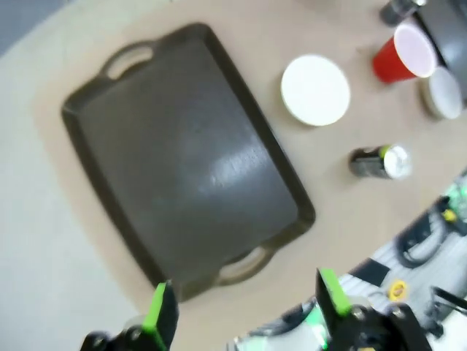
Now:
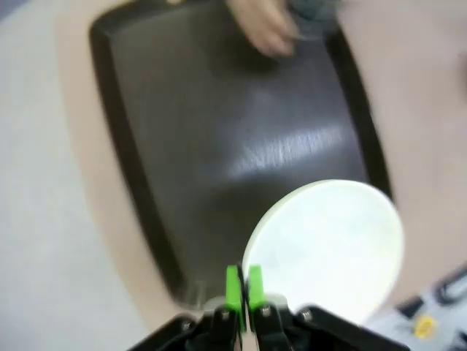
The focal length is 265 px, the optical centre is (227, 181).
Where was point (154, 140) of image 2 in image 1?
[124, 185]
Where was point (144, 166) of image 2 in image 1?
[120, 204]
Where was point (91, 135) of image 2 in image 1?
[79, 189]
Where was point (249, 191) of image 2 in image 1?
[196, 208]
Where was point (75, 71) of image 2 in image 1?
[57, 143]
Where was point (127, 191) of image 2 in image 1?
[113, 224]
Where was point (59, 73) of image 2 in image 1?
[45, 146]
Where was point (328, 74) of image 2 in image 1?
[239, 110]
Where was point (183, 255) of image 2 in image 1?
[160, 262]
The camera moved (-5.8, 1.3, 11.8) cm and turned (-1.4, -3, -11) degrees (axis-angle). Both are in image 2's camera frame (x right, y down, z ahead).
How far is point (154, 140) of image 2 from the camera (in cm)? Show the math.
In image 1: (124, 185)
Lens distortion: too large to triangulate
Estimated depth ≈ 28.6 cm
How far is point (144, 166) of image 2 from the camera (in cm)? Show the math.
In image 1: (120, 204)
Lens distortion: too large to triangulate
Estimated depth ≈ 28.9 cm
